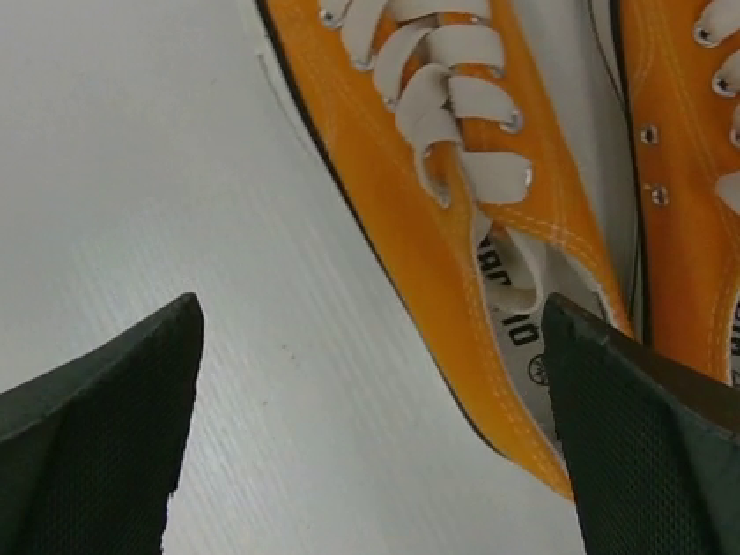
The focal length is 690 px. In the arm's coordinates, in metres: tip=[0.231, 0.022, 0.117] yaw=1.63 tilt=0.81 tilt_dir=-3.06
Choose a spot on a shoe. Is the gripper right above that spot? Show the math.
Shoe: at (393, 53)
Spot straight below the gripper: (375, 262)
Gap right in the image ≈ 0.006 m
Gap up in the image ≈ 0.065 m
Image right, in the arm's axes = (cos(yaw), sin(yaw)) = (cos(1.63), sin(1.63)) = (-0.059, 0.998)
Image up, in the arm's axes = (-sin(yaw), cos(yaw)) = (-0.998, -0.059)
Move = gap right · image right + gap up · image up = 0.006 · (-0.059, 0.998) + 0.065 · (-0.998, -0.059) = (-0.065, 0.002) m
New position = tip + move = (0.231, 0.022) + (-0.065, 0.002) = (0.166, 0.024) m
Length of the move = √((-0.065)² + 0.002²) = 0.065 m
Lined up (within 0.02 m)? 0.065 ≥ 0.02, so no
